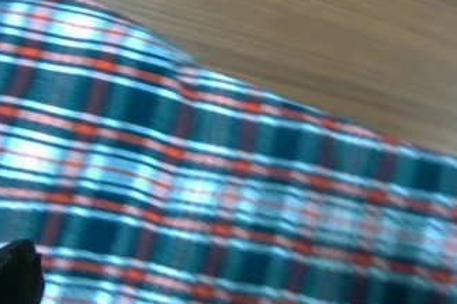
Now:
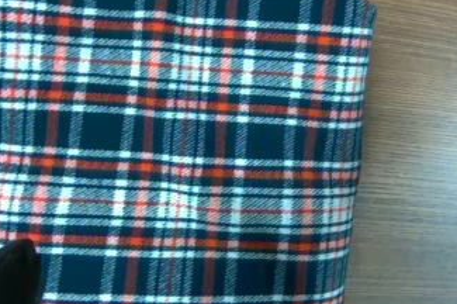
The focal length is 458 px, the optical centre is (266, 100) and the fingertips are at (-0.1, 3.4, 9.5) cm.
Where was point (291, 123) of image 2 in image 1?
[422, 282]
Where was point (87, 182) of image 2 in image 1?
out of view
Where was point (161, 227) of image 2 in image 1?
out of view
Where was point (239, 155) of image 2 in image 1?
out of view
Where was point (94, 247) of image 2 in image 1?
out of view
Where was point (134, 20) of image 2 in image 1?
[299, 171]
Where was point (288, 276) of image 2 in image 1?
out of view
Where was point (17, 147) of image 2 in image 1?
[176, 271]
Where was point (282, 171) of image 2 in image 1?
out of view
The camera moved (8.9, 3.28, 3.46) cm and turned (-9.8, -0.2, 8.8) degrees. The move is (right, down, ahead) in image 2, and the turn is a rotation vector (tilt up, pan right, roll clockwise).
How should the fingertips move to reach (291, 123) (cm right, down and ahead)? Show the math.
In image 1: (422, 282)
Lens distortion: small
Without the rotation = (422, 282) rotated by (9.8, 0.2, -8.8) degrees = (436, 172)
Disparity in x = 436 - 291 = 145 px
Pixels from centre = 436 - 266 = 170 px
Depth = (focal length · move right - pixels from centre · move ahead) / disparity = (458 · 8.9 - 170 · 3.46) / 145 = (4076.2 - 588.2) / 145 = 3488 / 145 = 24.1 cm
Right of the camera = (x - centre x) · depth / focal length = (291 - 266) · 24.1 / 458 = 1.3 cm
Down from the camera = (y - centre y) · depth / focal length = (123 - 100) · 24.1 / 458 = 1.2 cm
Offset = (right, down, depth) - fingertips = (1.3, 1.2, 24.1) - (-0.1, 3.4, 9.5) = (1.4, -2.2, 14.6) cm
Between the fingers? no
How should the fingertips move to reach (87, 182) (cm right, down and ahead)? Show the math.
In image 1: out of view, so can't triangulate
Depth by eye ≈ 23.1 cm
Right of the camera = (x - centre x) · depth / focal length = (87 - 266) · 23.1 / 458 = -9.0 cm
Down from the camera = (y - centre y) · depth / focal length = (182 - 100) · 23.1 / 458 = 4.1 cm
Offset = (right, down, depth) - fingertips = (-9.0, 4.1, 23.1) - (-0.1, 3.4, 9.5) = (-8.9, 0.7, 13.6) cm
Between the fingers? no
